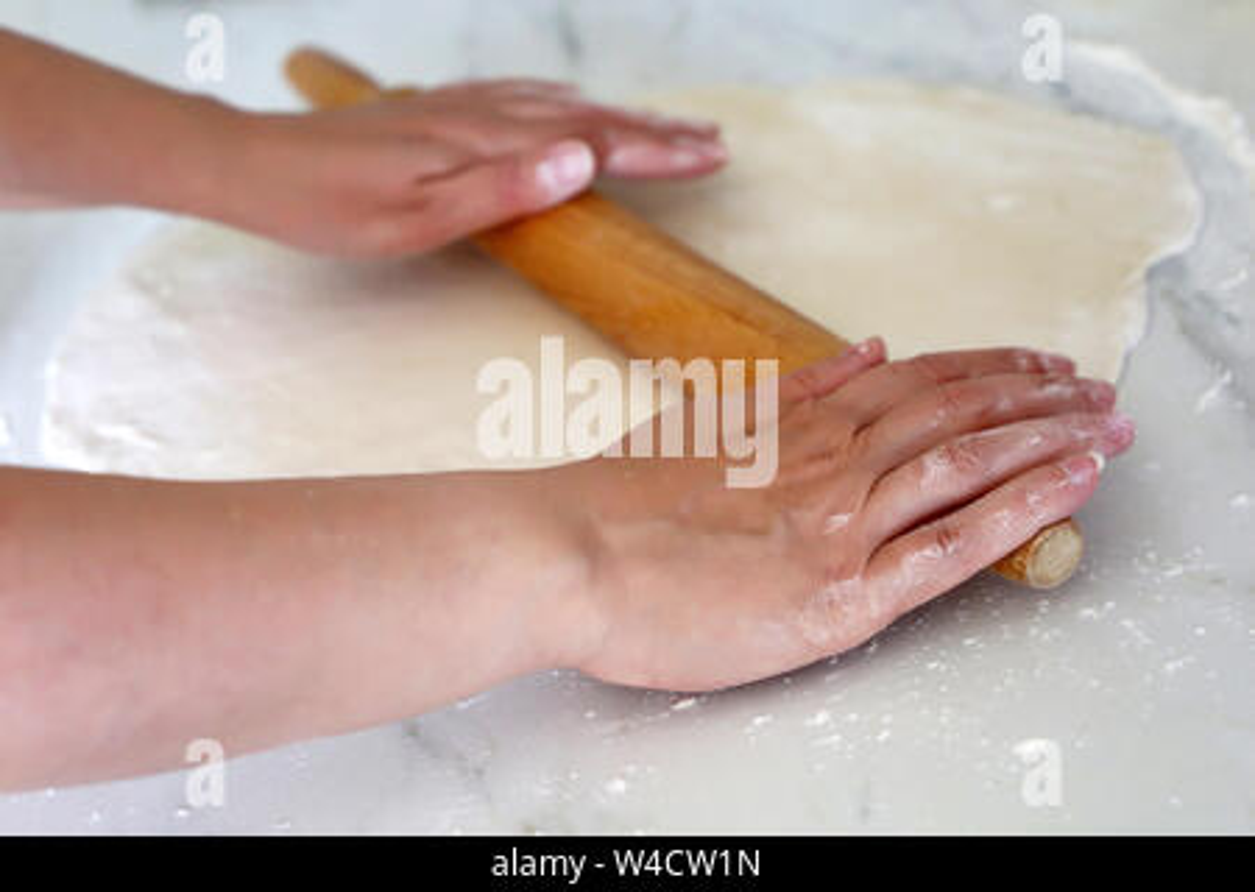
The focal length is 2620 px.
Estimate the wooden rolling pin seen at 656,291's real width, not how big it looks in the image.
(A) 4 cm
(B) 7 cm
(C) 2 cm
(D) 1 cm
A
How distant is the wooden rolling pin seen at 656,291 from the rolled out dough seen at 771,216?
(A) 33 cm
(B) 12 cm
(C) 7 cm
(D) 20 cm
B
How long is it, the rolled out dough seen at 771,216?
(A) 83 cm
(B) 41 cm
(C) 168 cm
B
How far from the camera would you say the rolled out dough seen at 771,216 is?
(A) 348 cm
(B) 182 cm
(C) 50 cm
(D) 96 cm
D
